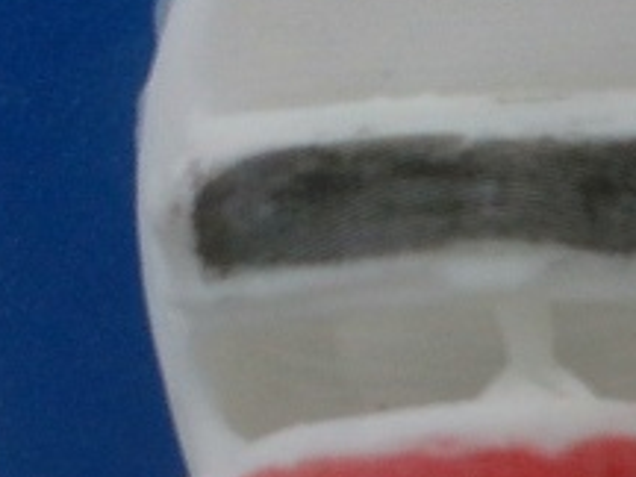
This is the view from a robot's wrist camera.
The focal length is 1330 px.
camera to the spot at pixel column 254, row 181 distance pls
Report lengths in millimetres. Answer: approximately 104 millimetres
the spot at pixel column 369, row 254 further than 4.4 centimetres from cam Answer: yes
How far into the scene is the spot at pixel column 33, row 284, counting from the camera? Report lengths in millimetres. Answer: approximately 144 millimetres
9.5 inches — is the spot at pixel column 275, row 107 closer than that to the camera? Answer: yes
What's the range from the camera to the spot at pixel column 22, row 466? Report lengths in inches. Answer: approximately 5.9 inches
